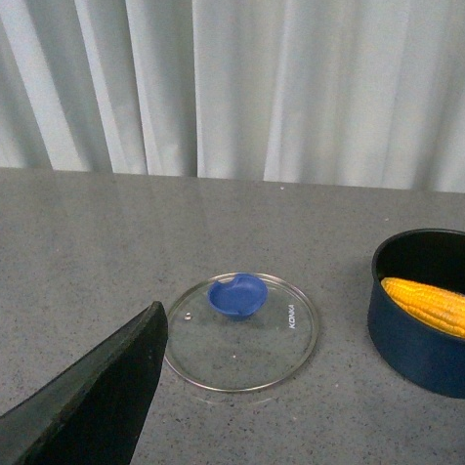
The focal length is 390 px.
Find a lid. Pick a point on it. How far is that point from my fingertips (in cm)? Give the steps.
Where the fingertips would meet: pixel (317, 318), depth: about 10.2 cm
Lid: pixel (222, 352), depth: about 39.0 cm
Forward = object depth - fingertip depth = 39.0 - 10.2 = 28.8 cm
Right of the fingertips: about -7.0 cm
Down from the fingertips: about 9.5 cm
Straight-line distance = sqrt(forward^2 + right^2 + down^2) = sqrt(28.8^2 + (-7.0)^2 + 9.5^2) = 31.1 cm
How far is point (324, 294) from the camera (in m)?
0.470
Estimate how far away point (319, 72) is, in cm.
63.9
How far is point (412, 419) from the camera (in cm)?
33.2
